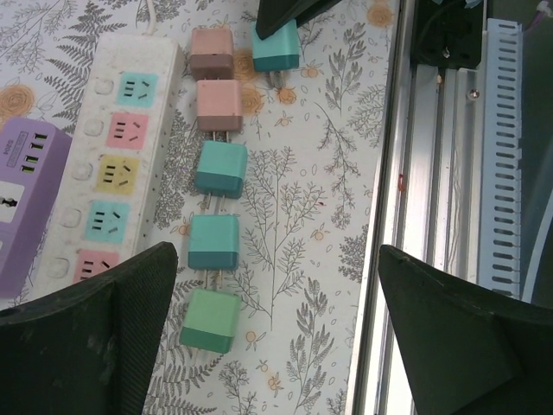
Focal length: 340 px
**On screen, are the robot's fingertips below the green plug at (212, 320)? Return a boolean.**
False.

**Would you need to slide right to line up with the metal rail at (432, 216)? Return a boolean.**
true

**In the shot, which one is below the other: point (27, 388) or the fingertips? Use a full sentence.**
In the shot, point (27, 388) is below the fingertips.

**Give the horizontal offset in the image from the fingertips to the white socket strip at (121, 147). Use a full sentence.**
Measured sideways from the fingers, the position of the white socket strip at (121, 147) is 13.8 cm left.

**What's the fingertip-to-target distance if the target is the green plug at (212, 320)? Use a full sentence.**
The distance from the fingertips to the green plug at (212, 320) is 14.9 cm.

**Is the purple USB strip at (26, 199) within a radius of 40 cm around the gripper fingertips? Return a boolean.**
true

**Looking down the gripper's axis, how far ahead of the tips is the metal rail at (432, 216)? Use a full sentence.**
To be level with the metal rail at (432, 216), the gripper must still advance 11.9 cm.

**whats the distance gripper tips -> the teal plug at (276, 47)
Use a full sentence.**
The distance separating the teal plug at (276, 47) from the fingertips is 23.4 cm.

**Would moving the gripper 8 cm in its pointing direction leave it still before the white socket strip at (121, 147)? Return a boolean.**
true

